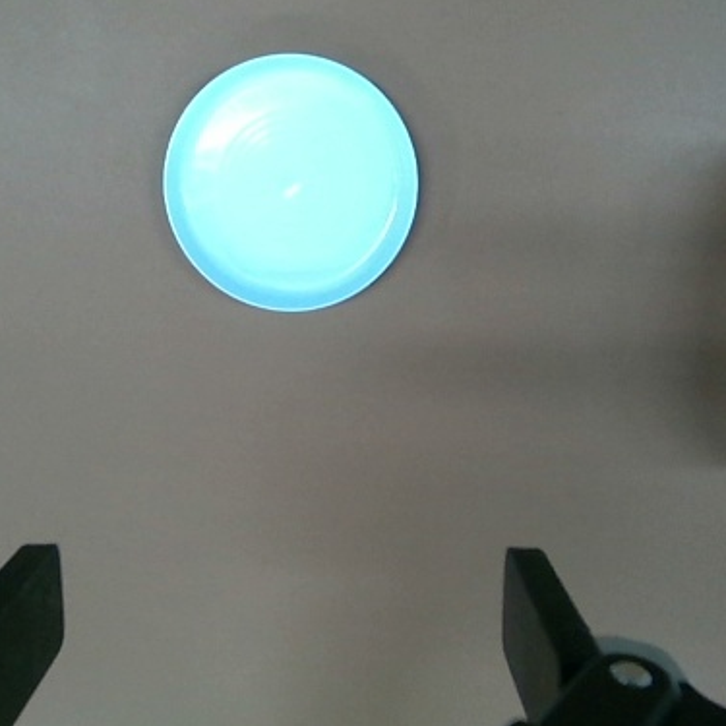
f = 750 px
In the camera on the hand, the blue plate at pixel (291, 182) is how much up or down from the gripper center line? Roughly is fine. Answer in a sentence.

In end-effector coordinates, the vertical delta from the gripper's pointing axis to the blue plate is 119 millimeters up.

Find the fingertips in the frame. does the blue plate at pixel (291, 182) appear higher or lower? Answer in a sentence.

In the frame, the blue plate at pixel (291, 182) appears higher than the fingertips.

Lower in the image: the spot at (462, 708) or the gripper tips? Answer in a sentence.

In the image, the spot at (462, 708) appears lower than the gripper tips.

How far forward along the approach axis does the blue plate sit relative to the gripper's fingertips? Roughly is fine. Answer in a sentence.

The forward offset of the blue plate from the gripper's fingertips along the tool axis is 407 millimeters.

